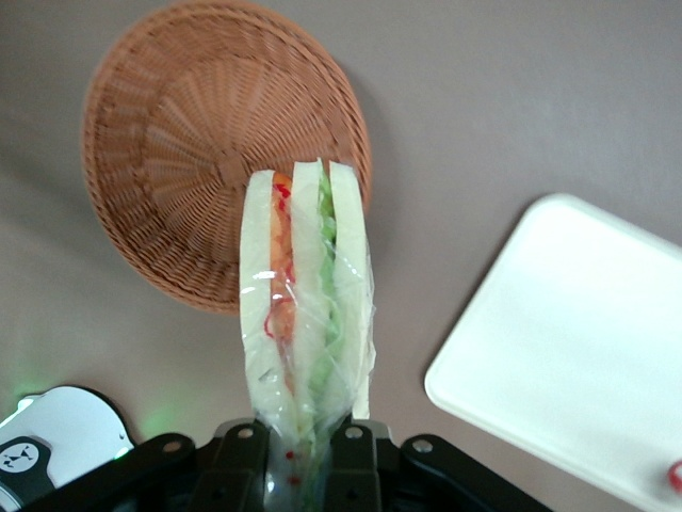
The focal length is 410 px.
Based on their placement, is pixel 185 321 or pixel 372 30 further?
pixel 185 321

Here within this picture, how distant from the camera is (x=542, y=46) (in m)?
0.369

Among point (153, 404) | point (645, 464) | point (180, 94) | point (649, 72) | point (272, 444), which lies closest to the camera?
point (272, 444)

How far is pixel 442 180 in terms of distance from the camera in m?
0.417

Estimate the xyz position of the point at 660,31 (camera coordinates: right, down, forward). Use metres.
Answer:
(0.269, -0.196, 0.352)

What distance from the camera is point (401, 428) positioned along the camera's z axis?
0.508m

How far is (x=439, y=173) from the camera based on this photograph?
416 millimetres

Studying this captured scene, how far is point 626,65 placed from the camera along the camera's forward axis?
1.191 feet

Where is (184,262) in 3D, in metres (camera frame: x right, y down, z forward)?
(-0.179, 0.002, 0.463)

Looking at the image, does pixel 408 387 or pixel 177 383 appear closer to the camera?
pixel 408 387

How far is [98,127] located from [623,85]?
49.9cm

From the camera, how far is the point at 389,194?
16.93 inches

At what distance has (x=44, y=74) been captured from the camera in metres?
0.458

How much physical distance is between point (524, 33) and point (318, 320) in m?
0.369

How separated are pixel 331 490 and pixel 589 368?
45.1cm

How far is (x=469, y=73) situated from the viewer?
38.5cm

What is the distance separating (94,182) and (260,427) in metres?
0.404

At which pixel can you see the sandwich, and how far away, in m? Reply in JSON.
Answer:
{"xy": [307, 325], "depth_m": 0.130}
